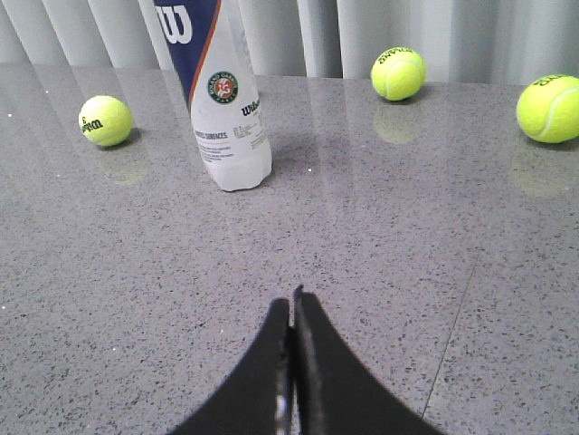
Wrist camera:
Prompt: depth check: the spot at 334,30 vs the spot at 512,24, which is farther
A: the spot at 512,24
B: the spot at 334,30
Response: B

Prompt: is the spot at 74,288 nearer to camera compared to the spot at 81,125
A: Yes
B: No
Response: A

Prompt: Find the depth of the spot at 14,41.
A: 171 cm
B: 274 cm
C: 439 cm
D: 106 cm
Response: D

